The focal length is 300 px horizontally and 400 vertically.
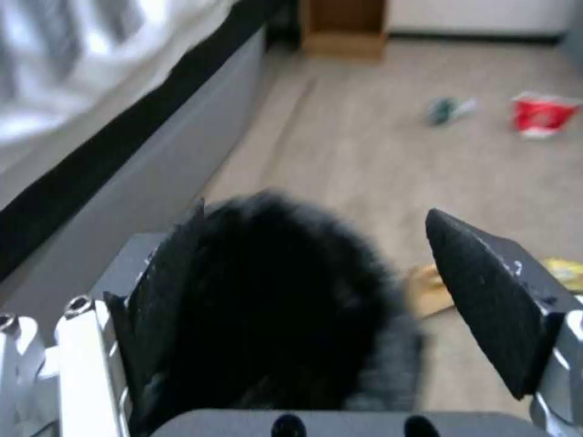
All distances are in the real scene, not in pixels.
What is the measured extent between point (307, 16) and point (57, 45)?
1258 millimetres

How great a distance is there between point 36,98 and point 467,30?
179.4 cm

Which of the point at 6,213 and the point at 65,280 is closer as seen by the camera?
the point at 6,213

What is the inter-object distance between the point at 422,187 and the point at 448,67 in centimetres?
79.6

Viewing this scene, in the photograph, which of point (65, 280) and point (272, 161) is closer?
point (65, 280)

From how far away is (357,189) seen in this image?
0.805 m

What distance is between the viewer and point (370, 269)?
0.254 metres

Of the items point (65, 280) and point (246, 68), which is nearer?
point (65, 280)

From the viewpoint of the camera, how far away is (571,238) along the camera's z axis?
658 mm

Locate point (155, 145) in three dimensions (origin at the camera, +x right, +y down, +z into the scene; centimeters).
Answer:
(-28.4, -11.1, 60.7)

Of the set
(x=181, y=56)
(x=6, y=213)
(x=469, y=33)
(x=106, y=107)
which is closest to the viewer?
(x=6, y=213)

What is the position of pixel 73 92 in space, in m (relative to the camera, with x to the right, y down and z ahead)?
(-0.289, -0.124, 0.385)

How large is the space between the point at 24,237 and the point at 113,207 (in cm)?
14.8

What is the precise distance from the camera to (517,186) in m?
0.783

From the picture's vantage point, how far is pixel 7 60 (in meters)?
0.319

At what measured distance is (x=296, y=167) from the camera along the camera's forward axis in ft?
2.885

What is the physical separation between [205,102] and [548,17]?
65.10 inches

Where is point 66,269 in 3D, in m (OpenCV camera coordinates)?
(-0.352, 0.062, 0.454)

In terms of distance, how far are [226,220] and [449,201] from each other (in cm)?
64.0

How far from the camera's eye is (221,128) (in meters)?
0.850

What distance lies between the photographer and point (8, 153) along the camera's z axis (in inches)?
12.73

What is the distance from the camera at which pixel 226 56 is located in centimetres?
89.4

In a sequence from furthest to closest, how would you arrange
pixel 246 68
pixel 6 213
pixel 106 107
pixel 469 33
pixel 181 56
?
pixel 469 33 → pixel 246 68 → pixel 181 56 → pixel 106 107 → pixel 6 213
